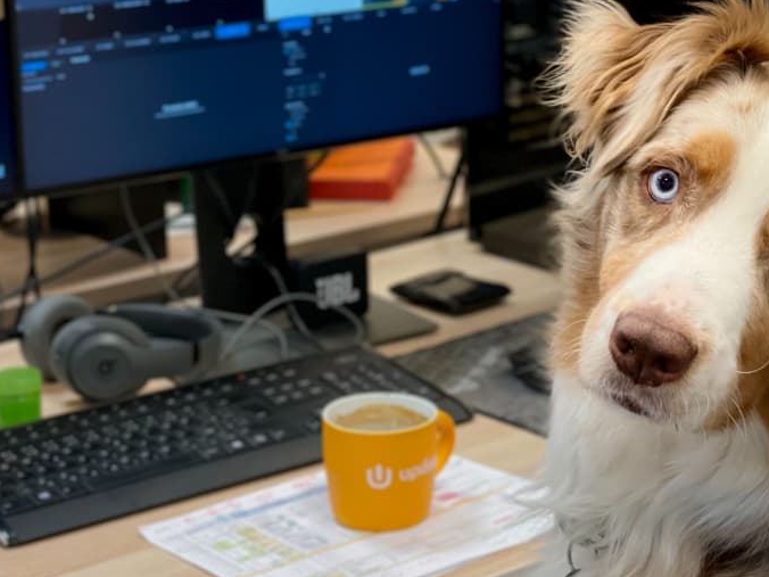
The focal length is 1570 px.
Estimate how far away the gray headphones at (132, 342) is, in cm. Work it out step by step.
Edge pixels: (19, 335), (220, 355)
True span ≈ 22.6 cm
Apparent span = √((220 - 19)² + (355 - 335)²) = 202 px
Distance = focal length · true span / apparent span = 1570 · 22.6 / 202 = 175.7 cm
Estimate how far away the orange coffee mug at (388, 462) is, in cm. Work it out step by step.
Edge pixels: (387, 392), (387, 532)
True span ≈ 13.0 cm
Apparent span = 532 - 392 = 140 px
Distance = focal length · true span / apparent span = 1570 · 13.0 / 140 = 145.8 cm
